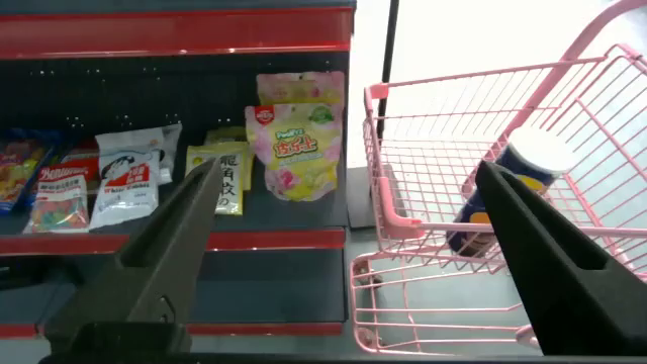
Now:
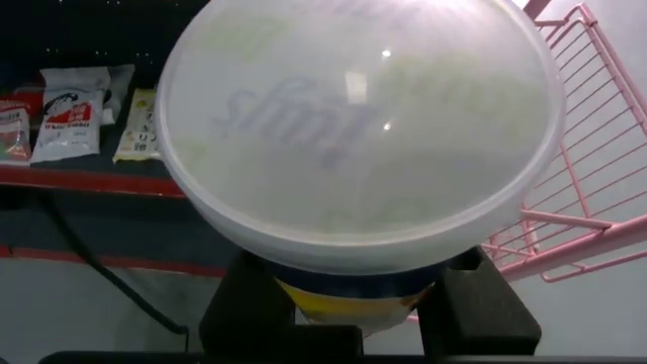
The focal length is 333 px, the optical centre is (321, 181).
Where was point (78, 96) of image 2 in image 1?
[134, 158]
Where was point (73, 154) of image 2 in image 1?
[134, 215]
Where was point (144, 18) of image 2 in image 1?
[200, 80]
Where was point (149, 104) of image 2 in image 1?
[204, 160]
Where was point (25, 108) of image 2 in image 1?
[84, 174]
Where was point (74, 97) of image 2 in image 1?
[130, 159]
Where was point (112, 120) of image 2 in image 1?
[170, 179]
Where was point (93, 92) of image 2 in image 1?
[149, 153]
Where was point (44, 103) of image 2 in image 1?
[101, 168]
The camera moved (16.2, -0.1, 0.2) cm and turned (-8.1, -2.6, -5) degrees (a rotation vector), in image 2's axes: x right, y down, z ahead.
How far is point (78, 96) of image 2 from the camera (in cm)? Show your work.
In image 1: (134, 158)
Lens distortion: small
With the camera's turn undone = (134, 158) rotated by (8.1, 2.6, 5) degrees = (154, 95)
Shift in x = 154 − 78 = 76 px
Pixels from centre = 154 − 321 = -167 px
Depth = (focal length × move right − pixels from centre × move ahead) ÷ shift = (333 × 16.2 − (-167) × 0.2) ÷ 76 = (5394.6 − (-33.4)) ÷ 76 = 5428 ÷ 76 = 71.4 cm
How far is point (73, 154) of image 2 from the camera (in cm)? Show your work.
In image 1: (134, 215)
Lens distortion: small
With the camera's turn undone = (134, 215) rotated by (8.1, 2.6, 5) degrees = (153, 152)
Shift in x = 153 − 73 = 80 px
Pixels from centre = 153 − 321 = -168 px
Depth = (focal length × move right − pixels from centre × move ahead) ÷ shift = (333 × 16.2 − (-168) × 0.2) ÷ 80 = (5394.6 − (-33.6)) ÷ 80 = 5428.2 ÷ 80 = 67.9 cm
